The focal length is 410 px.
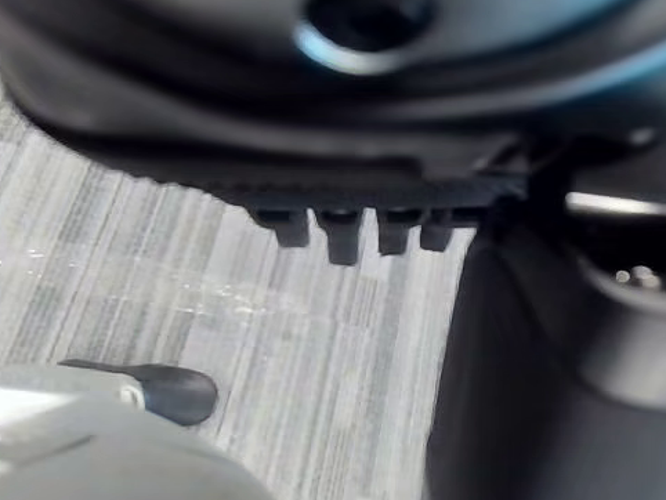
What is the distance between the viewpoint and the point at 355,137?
56mm

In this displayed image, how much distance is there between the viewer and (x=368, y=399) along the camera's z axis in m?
0.627

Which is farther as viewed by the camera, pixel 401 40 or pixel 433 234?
pixel 433 234

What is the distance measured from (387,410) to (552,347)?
63.8cm

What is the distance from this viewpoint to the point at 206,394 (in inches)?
21.67

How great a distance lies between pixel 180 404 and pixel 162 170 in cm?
53.3

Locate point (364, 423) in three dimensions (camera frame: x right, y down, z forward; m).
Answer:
(0.048, 0.266, 0.620)

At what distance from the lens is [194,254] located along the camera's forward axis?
0.592m

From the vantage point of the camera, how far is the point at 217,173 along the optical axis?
0.223ft

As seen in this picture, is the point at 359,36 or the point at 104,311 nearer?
the point at 359,36

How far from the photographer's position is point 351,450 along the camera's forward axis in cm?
61.0

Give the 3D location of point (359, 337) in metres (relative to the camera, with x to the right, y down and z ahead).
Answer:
(0.043, 0.139, 0.636)

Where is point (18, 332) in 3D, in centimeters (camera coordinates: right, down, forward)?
(-37.9, 10.1, 54.0)

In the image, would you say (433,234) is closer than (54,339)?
Yes

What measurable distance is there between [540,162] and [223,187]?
0.050 m

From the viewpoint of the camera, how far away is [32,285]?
21.59 inches

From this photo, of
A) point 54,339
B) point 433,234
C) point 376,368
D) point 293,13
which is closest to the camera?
point 293,13

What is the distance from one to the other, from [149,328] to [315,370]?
0.231 metres

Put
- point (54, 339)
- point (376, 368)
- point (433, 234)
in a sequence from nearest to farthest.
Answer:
point (433, 234)
point (54, 339)
point (376, 368)

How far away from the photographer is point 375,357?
0.638 meters

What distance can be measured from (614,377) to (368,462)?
651 mm

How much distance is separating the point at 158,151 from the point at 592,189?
61 mm

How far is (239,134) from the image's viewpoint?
0.058 metres
